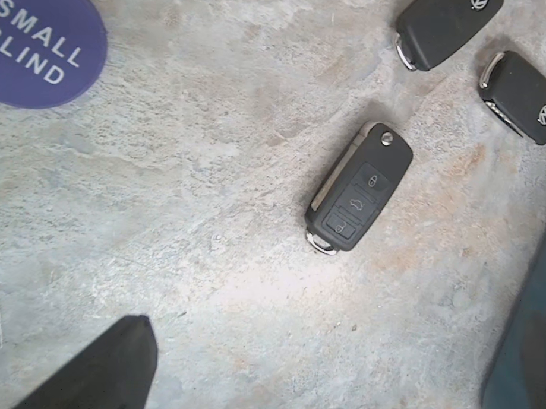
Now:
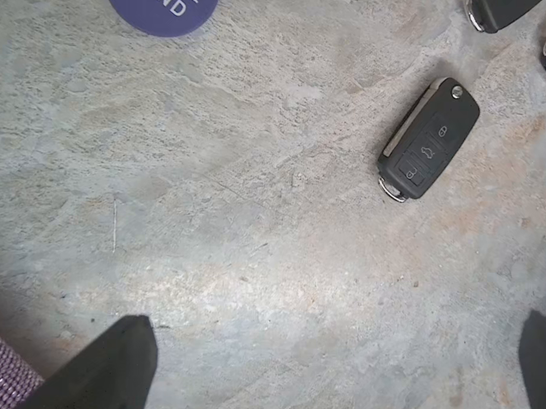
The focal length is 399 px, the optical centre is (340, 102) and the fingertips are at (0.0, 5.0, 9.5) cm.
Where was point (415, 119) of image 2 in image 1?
[344, 168]
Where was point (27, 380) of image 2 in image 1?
out of view
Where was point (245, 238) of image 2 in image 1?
[160, 310]
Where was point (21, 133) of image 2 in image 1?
out of view
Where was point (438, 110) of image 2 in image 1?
[368, 159]
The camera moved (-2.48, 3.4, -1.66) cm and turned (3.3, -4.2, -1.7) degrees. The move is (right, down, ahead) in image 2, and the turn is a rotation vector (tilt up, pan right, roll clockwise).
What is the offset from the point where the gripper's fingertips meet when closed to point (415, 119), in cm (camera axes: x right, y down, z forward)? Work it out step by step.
Match in image 1: (344, 168)
Lens distortion: small
With the camera's turn undone = (344, 168) rotated by (-3.3, 4.2, 1.7) degrees = (371, 193)
Parallax in y = 193 - 119 = 74 px
Pixels from centre = 193 - 102 = 91 px
Depth = (focal length * move down - pixels from centre * move ahead) / parallax = (399 * 3.4 - 91 * (-1.66)) / 74 = (1356.6 - (-151.06)) / 74 = 1507.66 / 74 = 20.4 cm
Right of the camera = (x - centre x) * depth / focal length = (415 - 340) * 20.4 / 399 = 3.8 cm
Down from the camera = (y - centre y) * depth / focal length = (119 - 102) * 20.4 / 399 = 0.9 cm
From the fingertips = (right, down, depth) - fingertips = (3.8, 0.9, 20.4) - (0.0, 5.0, 9.5) = (3.8, -4.1, 10.9) cm
Between the fingers? no
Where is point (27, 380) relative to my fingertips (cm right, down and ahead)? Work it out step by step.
Match in image 1: out of view, so can't triangulate
Estimated depth ≈ 15.9 cm
Right of the camera ≈ -12.5 cm
Down from the camera ≈ 10.4 cm
From the fingertips = (right, down, depth) - fingertips = (-12.5, 10.4, 15.9) - (0.0, 5.0, 9.5) = (-12.5, 5.4, 6.4) cm
Between the fingers? no
